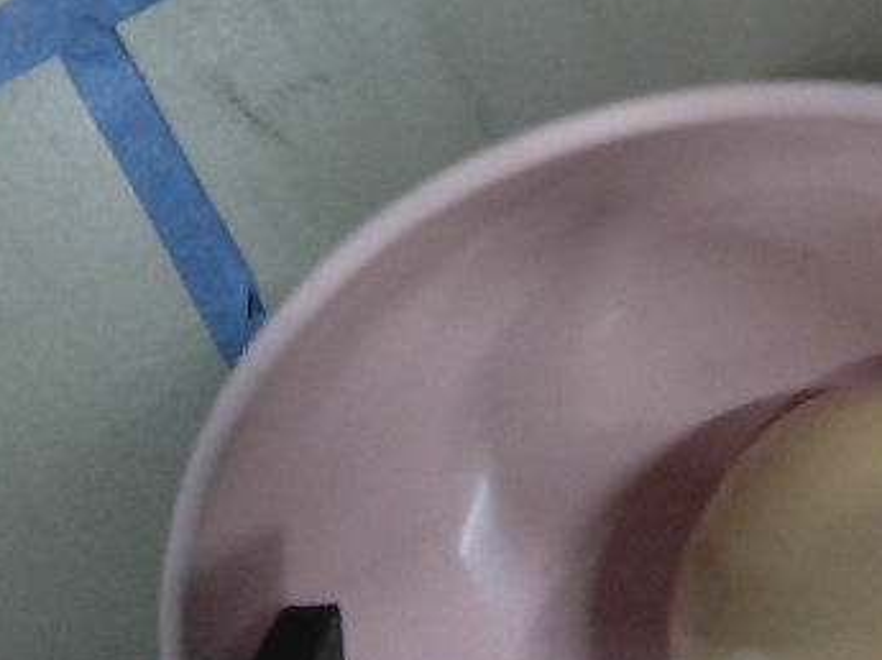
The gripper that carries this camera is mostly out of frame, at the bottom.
What's the distance from the claw tips to the tan egg, in millimeters? Just the number. 33
